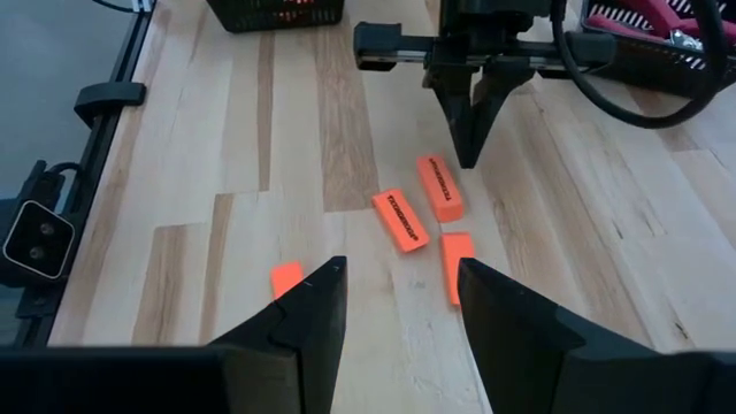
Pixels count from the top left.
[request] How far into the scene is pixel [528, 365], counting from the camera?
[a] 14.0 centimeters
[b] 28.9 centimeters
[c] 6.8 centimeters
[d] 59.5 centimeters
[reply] c
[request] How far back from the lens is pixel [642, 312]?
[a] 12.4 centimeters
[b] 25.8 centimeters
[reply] b
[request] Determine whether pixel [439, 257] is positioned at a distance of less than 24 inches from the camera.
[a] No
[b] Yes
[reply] b
